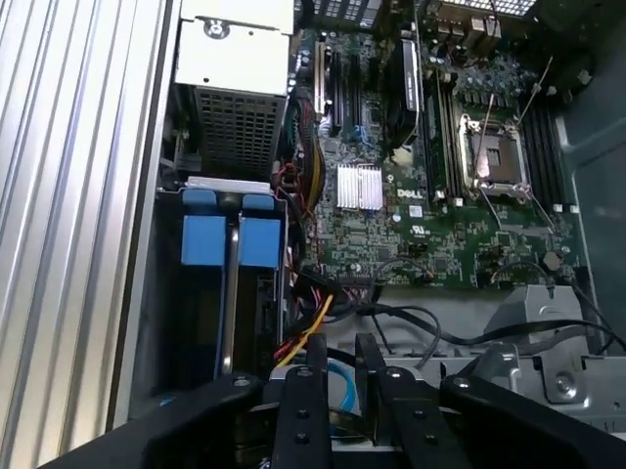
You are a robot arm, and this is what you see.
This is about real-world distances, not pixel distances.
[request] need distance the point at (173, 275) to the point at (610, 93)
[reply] roughly 454 mm
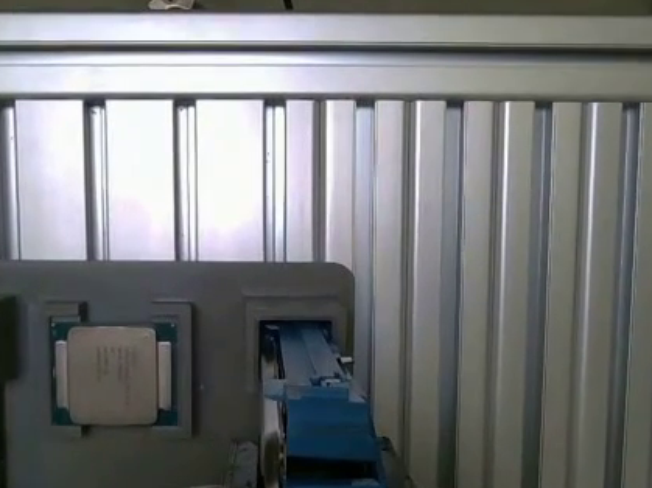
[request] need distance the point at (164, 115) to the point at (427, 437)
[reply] roughly 187 mm
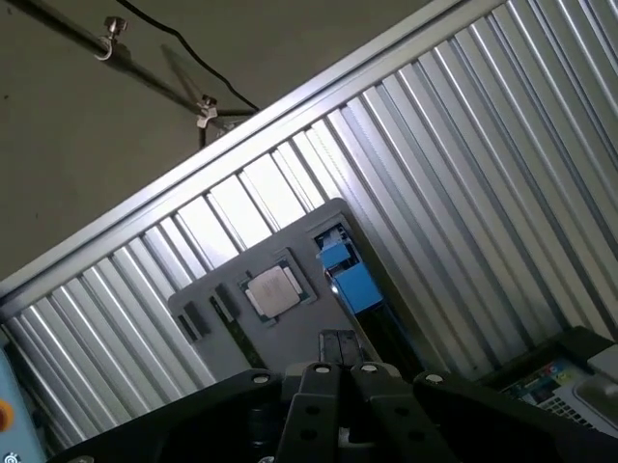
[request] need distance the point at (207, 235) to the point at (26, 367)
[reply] roughly 246 mm
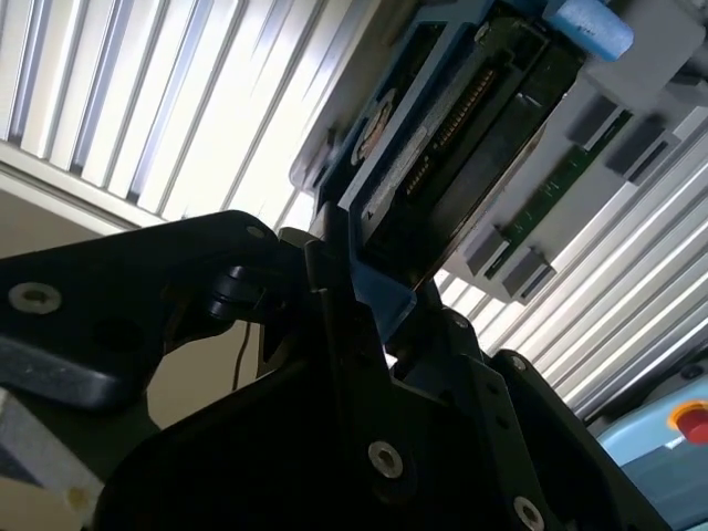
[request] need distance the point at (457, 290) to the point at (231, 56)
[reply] roughly 232 mm
